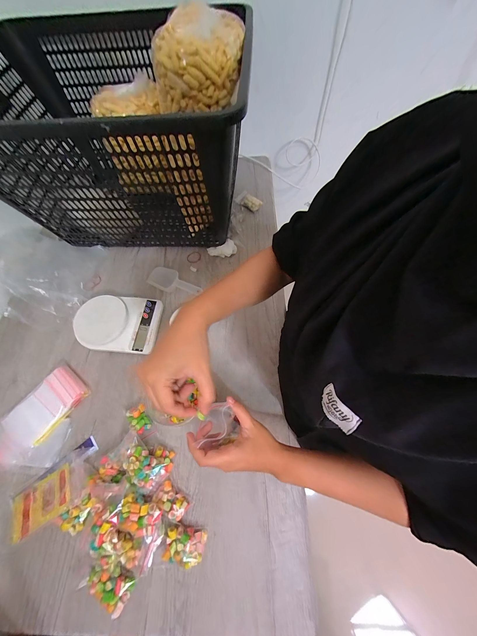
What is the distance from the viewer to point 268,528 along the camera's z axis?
0.360 m

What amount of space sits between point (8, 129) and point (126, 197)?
0.531ft

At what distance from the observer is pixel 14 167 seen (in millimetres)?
381

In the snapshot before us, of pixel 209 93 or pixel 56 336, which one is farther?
pixel 56 336

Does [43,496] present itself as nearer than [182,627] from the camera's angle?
No

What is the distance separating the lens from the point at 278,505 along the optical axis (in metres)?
0.372

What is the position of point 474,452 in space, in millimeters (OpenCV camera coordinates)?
(129, 73, 122)

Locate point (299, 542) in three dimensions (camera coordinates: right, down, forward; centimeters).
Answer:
(9.6, 35.0, 35.0)

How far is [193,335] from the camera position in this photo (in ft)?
0.784

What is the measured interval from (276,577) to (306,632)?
0.066 m

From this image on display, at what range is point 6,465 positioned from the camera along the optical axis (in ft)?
1.356

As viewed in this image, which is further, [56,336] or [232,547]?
[56,336]

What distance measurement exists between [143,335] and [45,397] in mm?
213

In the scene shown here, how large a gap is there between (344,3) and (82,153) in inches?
24.55

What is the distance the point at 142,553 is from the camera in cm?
33.9

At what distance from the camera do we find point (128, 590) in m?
0.329

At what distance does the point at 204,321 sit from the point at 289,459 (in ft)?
0.684

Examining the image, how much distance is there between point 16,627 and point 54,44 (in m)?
1.102

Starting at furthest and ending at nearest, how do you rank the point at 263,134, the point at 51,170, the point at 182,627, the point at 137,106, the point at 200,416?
the point at 263,134 → the point at 137,106 → the point at 51,170 → the point at 182,627 → the point at 200,416

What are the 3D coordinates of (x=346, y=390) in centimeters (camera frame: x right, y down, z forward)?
(8.9, 6.0, 18.3)

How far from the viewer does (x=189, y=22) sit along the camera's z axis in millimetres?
337

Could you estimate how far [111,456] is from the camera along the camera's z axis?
39.9 cm

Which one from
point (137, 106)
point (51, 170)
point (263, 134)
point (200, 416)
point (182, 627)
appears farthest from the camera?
point (263, 134)
